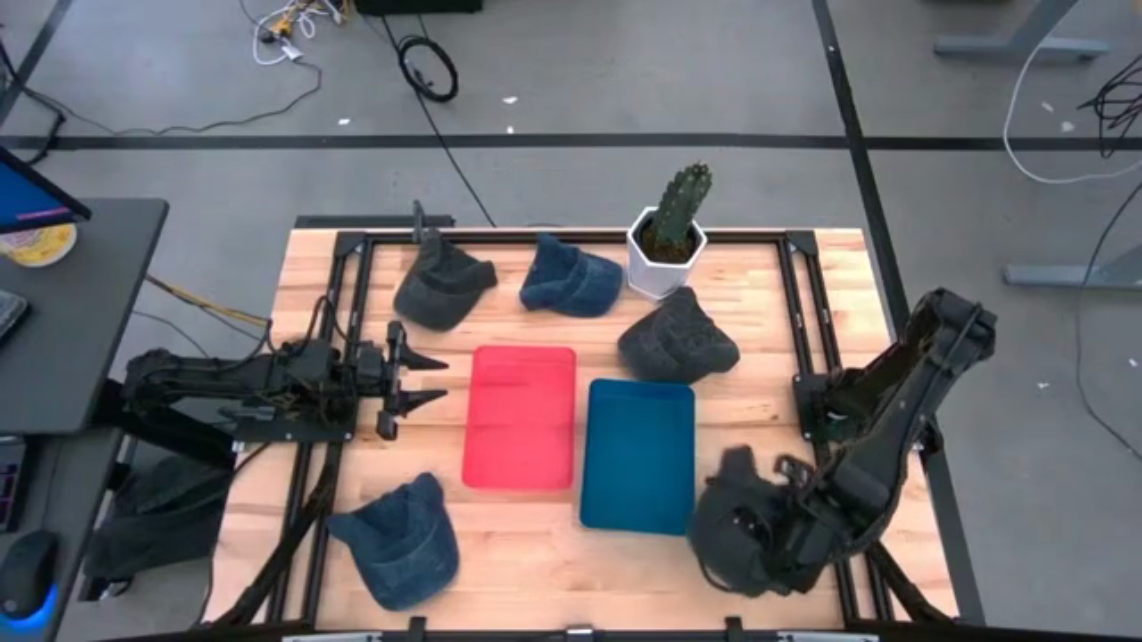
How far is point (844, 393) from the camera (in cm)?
88.6
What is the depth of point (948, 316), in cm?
67.4
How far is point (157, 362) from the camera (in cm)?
85.3
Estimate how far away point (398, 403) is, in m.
0.84
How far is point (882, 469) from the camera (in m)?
0.58
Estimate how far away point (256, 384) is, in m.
0.85
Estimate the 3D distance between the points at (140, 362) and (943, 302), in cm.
115.8
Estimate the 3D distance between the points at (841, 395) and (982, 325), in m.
0.26
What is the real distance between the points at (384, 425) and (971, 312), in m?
0.78
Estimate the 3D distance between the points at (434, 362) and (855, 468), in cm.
59.4
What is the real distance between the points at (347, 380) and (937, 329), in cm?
77.9
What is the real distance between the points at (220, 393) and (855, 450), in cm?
91.3
